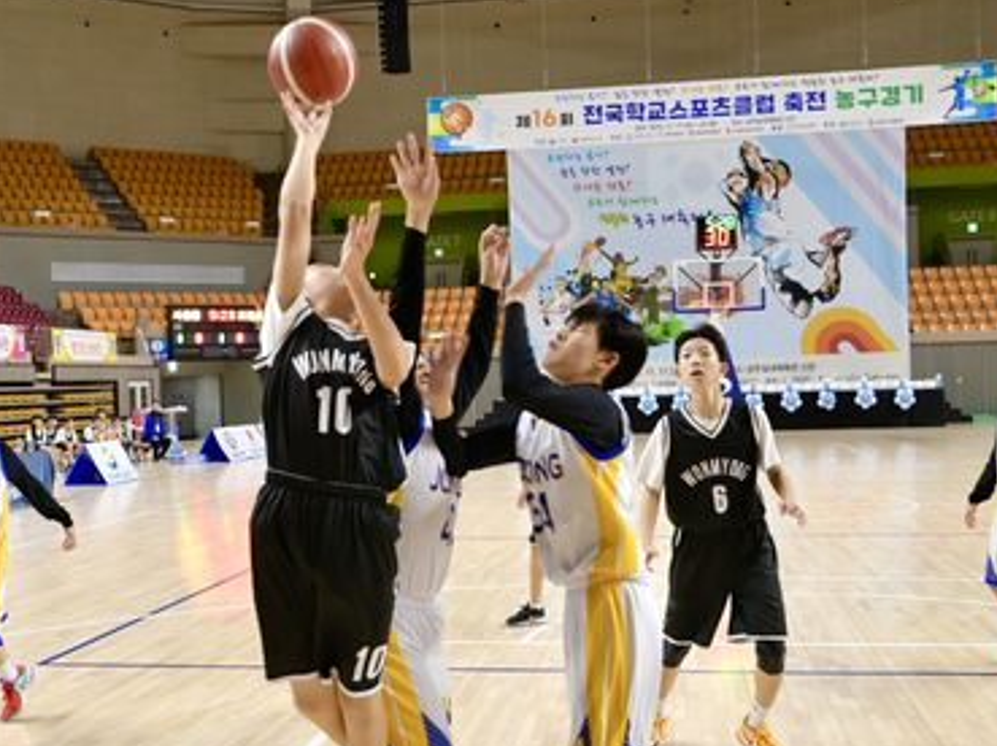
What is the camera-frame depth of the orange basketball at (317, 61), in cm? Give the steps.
Edge pixels: (311, 16), (311, 106)
Physical size across the view ~ 22.8 cm
Apparent size = 106 - 16 = 90 px
Focal length ~ 1280 px
Distance = focal length * physical size / apparent size = 1280 * 22.8 / 90 = 324.3 cm
